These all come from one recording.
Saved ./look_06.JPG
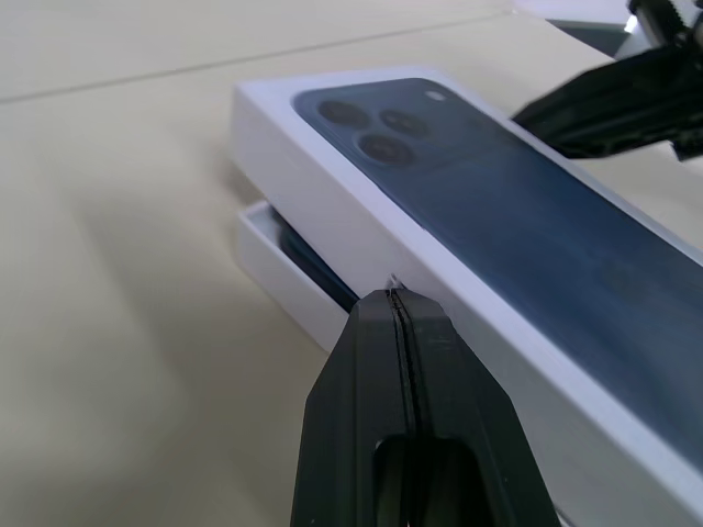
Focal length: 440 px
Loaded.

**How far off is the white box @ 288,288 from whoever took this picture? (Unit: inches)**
Somewhere near 4.7 inches.

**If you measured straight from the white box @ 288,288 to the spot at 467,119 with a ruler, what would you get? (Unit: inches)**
Around 3.4 inches.

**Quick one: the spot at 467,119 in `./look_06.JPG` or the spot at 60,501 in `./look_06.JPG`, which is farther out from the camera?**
I'd go with the spot at 467,119 in `./look_06.JPG`.

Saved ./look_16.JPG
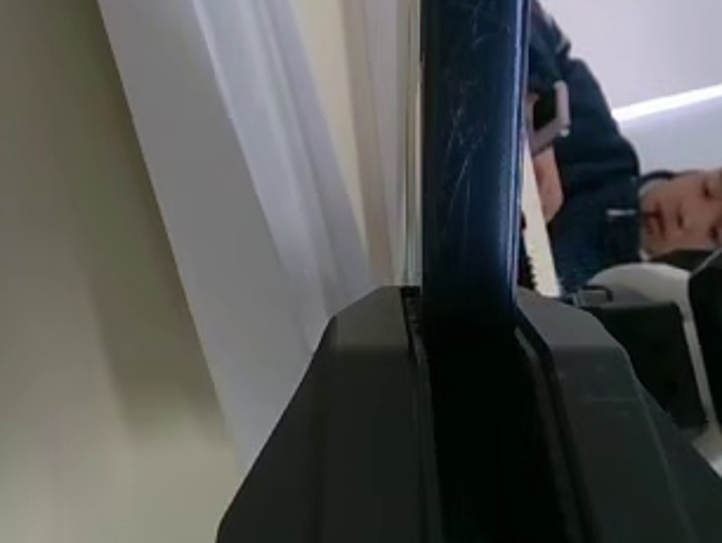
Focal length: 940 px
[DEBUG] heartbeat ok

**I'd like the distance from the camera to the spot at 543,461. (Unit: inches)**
Roughly 2.7 inches.

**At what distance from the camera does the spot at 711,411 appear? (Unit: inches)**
9.1 inches.

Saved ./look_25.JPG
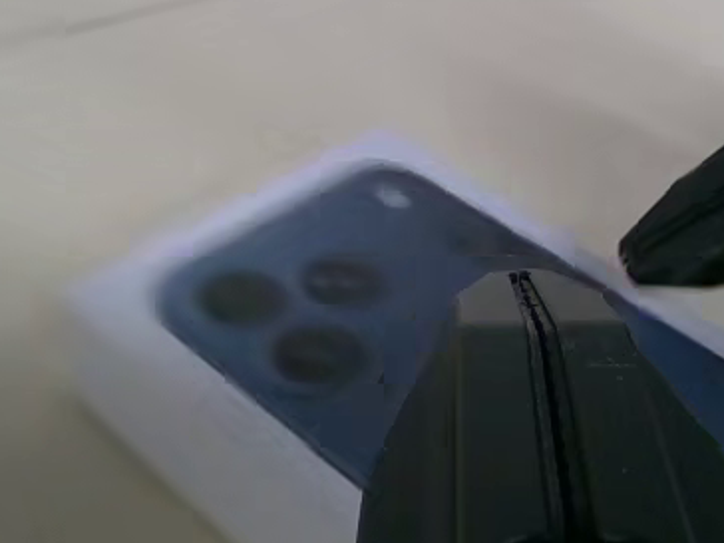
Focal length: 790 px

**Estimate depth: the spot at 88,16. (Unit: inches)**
9.0 inches, roughly.

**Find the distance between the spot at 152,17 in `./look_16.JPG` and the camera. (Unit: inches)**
Somewhere near 7.1 inches.

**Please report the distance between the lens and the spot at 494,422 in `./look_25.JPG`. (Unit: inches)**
The camera is 2.6 inches from the spot at 494,422 in `./look_25.JPG`.

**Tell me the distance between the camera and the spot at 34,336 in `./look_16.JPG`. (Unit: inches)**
Around 6.7 inches.

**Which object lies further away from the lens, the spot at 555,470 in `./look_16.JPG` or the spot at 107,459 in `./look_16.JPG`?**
The more distant is the spot at 107,459 in `./look_16.JPG`.

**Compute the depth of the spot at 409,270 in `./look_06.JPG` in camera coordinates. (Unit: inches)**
It's 3.8 inches away.

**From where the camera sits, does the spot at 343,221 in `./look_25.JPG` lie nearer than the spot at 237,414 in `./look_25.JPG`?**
No.

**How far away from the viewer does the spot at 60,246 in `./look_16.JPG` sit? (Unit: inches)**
I'd estimate 7.0 inches.

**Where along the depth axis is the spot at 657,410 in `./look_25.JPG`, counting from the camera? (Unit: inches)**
Maybe 2.6 inches.

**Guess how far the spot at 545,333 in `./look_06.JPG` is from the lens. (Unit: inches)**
Roughly 3.5 inches from the viewpoint.

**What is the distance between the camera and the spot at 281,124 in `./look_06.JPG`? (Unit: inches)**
Roughly 4.3 inches.

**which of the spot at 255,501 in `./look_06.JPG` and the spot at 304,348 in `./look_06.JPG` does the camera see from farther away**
Looks like the spot at 304,348 in `./look_06.JPG`.

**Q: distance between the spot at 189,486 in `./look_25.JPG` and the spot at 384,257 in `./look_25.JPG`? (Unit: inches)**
It comes to 2.1 inches.

